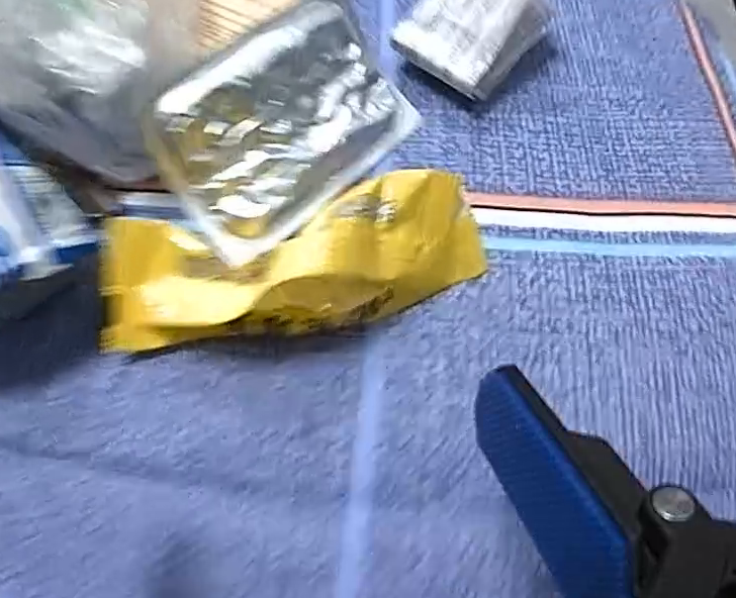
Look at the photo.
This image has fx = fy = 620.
line length the surface at (471, 184) to the surface at (566, 346): 7.2 centimeters
the surface at (169, 364) distance from lens: 20.1 centimeters
Distance (the surface at (232, 466), the surface at (478, 208)): 12.5 centimeters
depth at the surface at (478, 208): 22.6 centimeters
estimated depth of the surface at (566, 346): 20.3 centimeters
which farther the surface at (232, 466) vs the surface at (471, 184): The surface at (471, 184)
the surface at (13, 440) depth from viewpoint: 18.6 centimeters
d(the surface at (508, 309), the surface at (169, 364)): 11.6 centimeters
